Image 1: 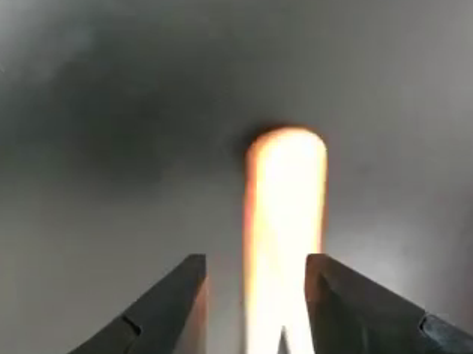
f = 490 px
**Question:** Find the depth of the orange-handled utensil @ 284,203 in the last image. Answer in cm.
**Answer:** 13.9

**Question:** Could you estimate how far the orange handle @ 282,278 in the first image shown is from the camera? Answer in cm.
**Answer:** 14.8

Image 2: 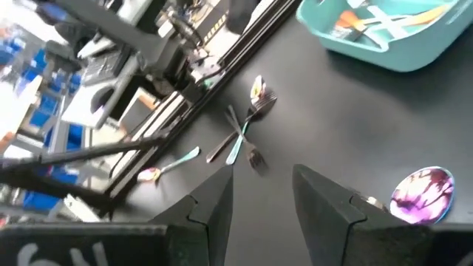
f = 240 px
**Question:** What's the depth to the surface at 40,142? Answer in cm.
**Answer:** 188.9

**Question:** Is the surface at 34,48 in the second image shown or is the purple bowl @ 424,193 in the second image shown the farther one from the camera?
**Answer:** surface at 34,48 in the second image shown

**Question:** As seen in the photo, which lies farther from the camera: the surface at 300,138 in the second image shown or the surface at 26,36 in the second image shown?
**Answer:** surface at 26,36 in the second image shown

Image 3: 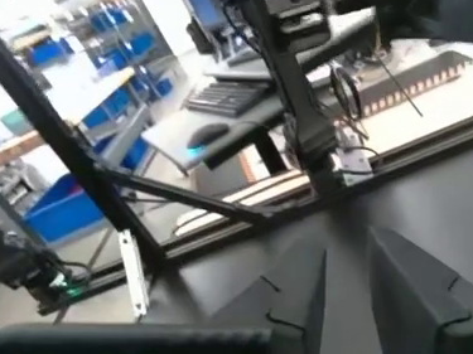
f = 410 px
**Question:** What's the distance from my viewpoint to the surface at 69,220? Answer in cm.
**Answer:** 242.9

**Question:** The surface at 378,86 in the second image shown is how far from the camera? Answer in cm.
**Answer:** 32.7

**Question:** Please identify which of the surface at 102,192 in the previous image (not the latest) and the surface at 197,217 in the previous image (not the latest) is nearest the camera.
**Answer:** surface at 197,217 in the previous image (not the latest)

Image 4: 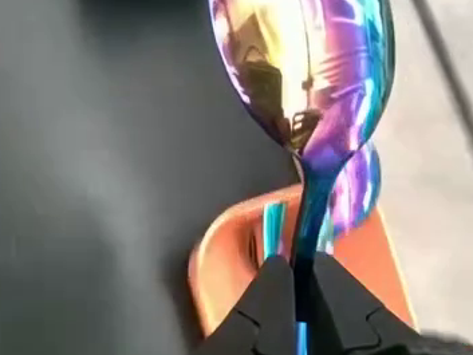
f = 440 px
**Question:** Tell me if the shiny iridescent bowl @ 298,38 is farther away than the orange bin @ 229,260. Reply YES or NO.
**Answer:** NO

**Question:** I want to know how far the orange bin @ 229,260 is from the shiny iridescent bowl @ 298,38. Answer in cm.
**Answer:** 27.5

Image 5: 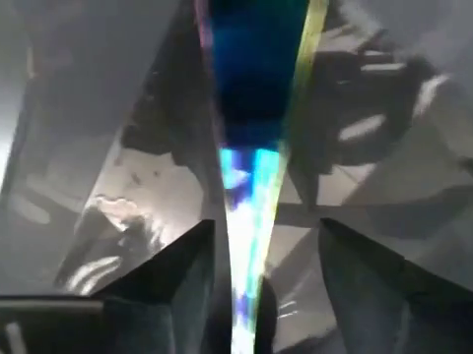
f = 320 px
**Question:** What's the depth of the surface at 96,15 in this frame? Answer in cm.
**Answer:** 9.3

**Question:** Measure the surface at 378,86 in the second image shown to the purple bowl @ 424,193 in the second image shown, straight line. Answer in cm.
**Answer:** 16.2

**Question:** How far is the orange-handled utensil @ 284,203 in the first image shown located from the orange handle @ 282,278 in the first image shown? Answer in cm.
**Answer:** 2.5

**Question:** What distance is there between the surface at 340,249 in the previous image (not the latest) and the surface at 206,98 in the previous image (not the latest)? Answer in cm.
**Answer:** 16.8

